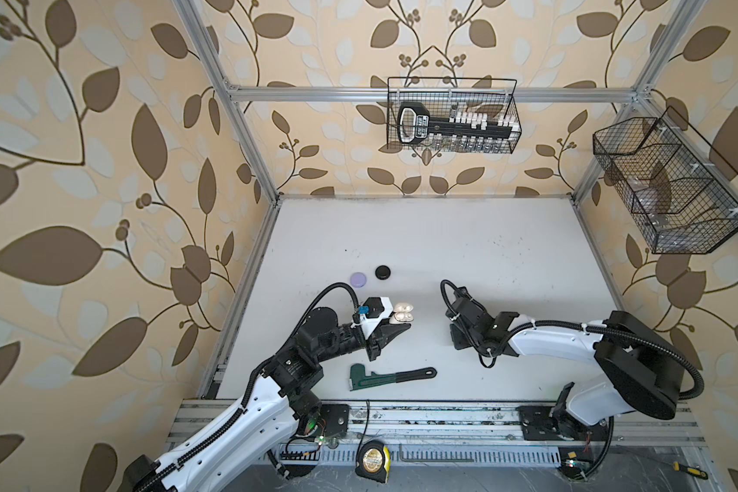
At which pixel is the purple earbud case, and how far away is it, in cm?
(358, 280), 99.1 cm
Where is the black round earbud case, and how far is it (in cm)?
(382, 272), 100.3 cm
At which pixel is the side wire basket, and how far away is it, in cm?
(664, 175), 81.2 cm
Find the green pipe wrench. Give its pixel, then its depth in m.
(358, 379), 0.801 m
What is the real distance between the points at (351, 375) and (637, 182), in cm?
88.5
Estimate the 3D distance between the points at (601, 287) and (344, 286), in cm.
80.7
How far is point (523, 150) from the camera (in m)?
1.109
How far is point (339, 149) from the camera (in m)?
1.099
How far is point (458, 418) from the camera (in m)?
0.765
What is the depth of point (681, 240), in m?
0.653
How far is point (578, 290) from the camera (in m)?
0.975
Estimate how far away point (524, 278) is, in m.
1.007
